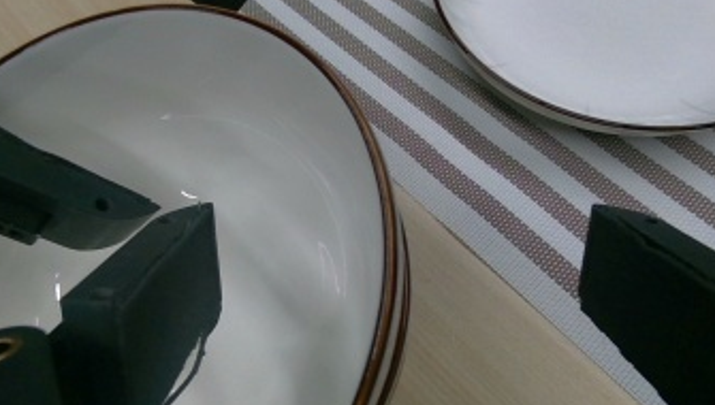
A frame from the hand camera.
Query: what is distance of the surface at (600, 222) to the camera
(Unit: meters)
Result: 0.090
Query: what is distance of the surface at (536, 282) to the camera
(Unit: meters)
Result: 0.196
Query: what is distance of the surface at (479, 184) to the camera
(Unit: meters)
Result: 0.217
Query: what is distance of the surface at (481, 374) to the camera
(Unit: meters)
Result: 0.183
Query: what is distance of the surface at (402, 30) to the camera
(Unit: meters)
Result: 0.261
